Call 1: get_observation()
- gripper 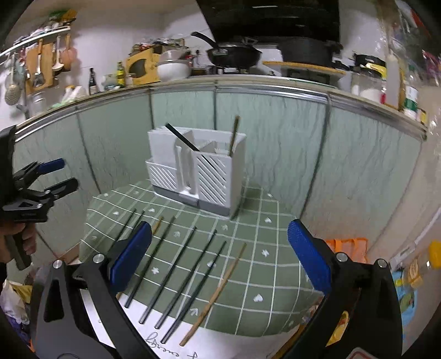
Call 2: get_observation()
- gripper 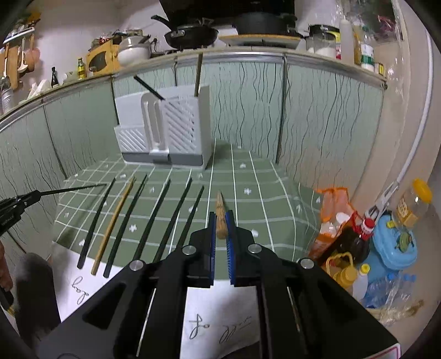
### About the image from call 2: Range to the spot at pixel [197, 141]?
Looks like 34.9 centimeters.

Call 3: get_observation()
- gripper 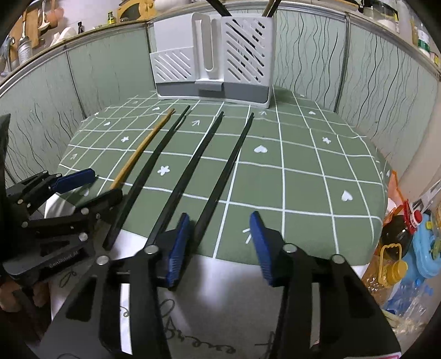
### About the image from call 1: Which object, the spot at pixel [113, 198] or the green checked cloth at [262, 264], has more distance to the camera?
I think the spot at pixel [113, 198].

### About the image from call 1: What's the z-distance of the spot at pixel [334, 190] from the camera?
The depth is 53.4 centimeters.

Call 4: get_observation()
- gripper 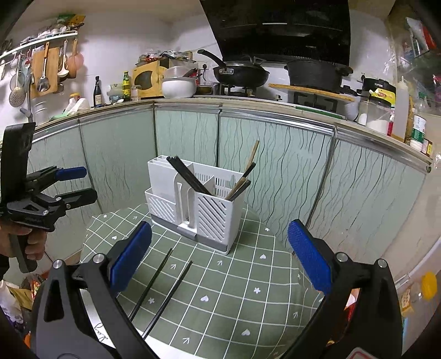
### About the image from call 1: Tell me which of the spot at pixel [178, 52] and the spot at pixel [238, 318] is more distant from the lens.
The spot at pixel [178, 52] sits farther back.

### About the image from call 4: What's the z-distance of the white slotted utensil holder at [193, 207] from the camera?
Estimated at 36.2 centimeters.

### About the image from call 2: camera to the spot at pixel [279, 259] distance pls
The spot at pixel [279, 259] sits about 7.1 centimeters away.

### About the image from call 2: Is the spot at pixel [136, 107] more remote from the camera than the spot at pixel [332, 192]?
Nope.

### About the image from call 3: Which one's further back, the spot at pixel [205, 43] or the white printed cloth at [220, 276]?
The spot at pixel [205, 43].

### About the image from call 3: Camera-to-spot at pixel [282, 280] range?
Estimated at 6.4 centimeters.

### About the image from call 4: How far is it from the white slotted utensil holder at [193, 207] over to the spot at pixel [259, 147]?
~37.5 centimeters

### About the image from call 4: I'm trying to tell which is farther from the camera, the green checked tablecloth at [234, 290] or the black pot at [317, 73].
The black pot is the farther one.

